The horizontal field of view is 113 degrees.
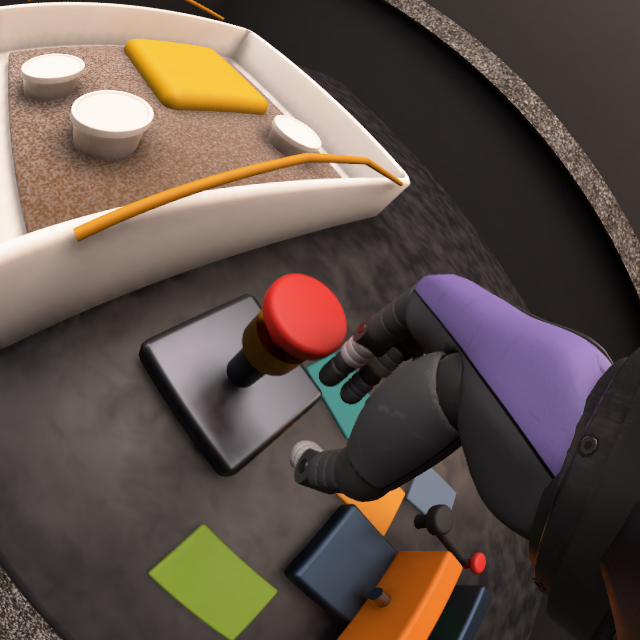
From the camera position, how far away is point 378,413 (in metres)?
0.09

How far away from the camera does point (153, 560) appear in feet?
0.53

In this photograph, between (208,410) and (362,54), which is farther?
(362,54)

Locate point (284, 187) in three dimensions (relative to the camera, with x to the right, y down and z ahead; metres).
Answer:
(-0.032, -0.120, 0.275)

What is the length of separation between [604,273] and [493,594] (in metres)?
1.25

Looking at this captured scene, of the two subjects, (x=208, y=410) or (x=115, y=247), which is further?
(x=208, y=410)

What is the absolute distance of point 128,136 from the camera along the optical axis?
0.800ft

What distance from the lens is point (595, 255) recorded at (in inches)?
37.46

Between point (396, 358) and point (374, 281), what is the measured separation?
311mm

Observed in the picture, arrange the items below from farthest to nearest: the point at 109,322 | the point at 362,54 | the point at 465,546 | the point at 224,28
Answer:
the point at 362,54 → the point at 224,28 → the point at 465,546 → the point at 109,322

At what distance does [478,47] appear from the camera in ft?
2.66

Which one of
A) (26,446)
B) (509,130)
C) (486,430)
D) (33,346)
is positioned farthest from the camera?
(509,130)

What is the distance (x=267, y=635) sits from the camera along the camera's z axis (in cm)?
16.7

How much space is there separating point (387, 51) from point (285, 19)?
0.71 meters

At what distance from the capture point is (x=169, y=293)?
0.27 metres

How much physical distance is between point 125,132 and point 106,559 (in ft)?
1.17

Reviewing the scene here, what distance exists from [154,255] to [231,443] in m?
0.15

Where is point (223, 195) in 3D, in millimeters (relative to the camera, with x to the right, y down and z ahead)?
(-73, -94, 224)

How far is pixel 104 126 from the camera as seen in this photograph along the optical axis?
8.79 inches

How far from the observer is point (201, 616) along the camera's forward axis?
0.15 m

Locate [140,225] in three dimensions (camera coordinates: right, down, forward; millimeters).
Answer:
(-115, -61, 180)

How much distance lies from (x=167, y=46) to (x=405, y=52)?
3.821ft

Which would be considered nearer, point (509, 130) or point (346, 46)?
point (509, 130)
